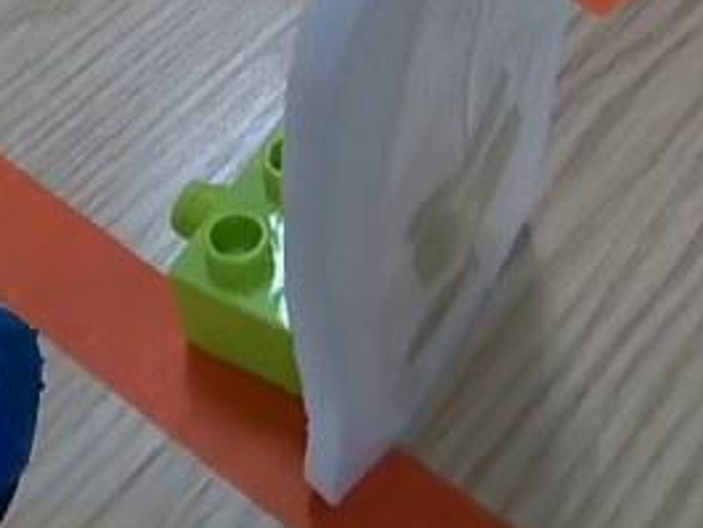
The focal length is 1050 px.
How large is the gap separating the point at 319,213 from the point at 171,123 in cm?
9.8

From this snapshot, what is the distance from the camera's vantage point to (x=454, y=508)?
146 mm

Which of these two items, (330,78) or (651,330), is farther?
(651,330)

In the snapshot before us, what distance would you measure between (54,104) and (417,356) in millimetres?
86

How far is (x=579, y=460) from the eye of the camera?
5.93 inches

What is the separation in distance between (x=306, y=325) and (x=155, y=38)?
10.7cm

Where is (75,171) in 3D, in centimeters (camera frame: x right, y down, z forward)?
(-4.6, -1.6, 17.8)

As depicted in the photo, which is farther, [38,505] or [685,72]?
[685,72]

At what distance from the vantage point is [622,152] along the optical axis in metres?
0.18

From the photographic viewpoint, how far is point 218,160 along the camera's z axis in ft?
0.59

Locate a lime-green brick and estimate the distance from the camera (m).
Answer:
(234, 253), 0.149 m

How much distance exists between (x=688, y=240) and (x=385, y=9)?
0.334 ft

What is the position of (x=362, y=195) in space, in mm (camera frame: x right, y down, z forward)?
(1, -6, 96)

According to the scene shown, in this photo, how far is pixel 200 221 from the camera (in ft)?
0.49

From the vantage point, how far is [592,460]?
0.15 metres

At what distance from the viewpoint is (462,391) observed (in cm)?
15.6

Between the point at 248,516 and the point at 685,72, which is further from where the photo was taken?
the point at 685,72

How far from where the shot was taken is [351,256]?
100 millimetres
